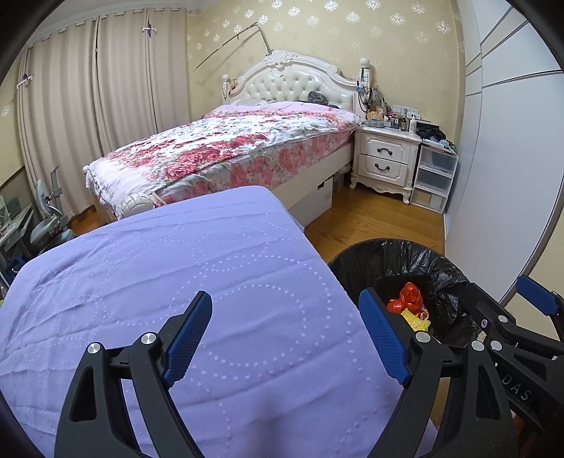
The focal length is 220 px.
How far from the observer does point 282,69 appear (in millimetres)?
1821

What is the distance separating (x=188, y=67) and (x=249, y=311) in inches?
139.15

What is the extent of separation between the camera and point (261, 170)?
825 millimetres

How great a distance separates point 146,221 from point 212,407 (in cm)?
34.1

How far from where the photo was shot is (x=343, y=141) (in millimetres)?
1400

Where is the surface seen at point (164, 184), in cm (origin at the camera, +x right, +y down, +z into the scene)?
(-33.9, -14.7, 52.8)

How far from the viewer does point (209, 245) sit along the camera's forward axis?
27.8cm

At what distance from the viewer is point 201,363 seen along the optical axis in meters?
0.151

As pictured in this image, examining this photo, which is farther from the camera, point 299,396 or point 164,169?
point 164,169

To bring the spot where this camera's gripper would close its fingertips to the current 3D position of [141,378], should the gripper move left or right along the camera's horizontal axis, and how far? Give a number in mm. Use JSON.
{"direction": "left", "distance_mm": 45}

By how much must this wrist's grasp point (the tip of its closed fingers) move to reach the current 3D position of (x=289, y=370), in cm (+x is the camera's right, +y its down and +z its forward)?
(0.4, 7.0, 1.6)

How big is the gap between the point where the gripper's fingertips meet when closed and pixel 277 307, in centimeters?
7.4

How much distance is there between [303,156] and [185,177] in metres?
0.649

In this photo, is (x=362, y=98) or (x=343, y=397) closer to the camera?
(x=343, y=397)

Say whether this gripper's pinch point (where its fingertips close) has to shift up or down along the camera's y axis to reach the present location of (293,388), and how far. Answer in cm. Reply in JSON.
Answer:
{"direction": "down", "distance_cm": 8.0}

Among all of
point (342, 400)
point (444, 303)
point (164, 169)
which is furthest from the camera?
point (164, 169)

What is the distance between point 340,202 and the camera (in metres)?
1.632

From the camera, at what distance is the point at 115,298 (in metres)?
0.203

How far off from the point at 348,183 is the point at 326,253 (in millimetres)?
903

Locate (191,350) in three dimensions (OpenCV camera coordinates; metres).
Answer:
(-0.041, 0.049, 0.079)

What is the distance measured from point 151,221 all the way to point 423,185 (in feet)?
5.913

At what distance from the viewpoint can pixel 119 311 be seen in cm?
18.8

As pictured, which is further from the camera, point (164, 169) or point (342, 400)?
point (164, 169)

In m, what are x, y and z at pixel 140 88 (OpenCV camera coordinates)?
(-1.833, -1.881, 1.790)

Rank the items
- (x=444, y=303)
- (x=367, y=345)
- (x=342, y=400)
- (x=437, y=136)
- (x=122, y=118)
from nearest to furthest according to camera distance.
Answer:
(x=342, y=400)
(x=367, y=345)
(x=444, y=303)
(x=437, y=136)
(x=122, y=118)

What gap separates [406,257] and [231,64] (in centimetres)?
307.0

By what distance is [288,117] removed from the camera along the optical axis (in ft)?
4.435
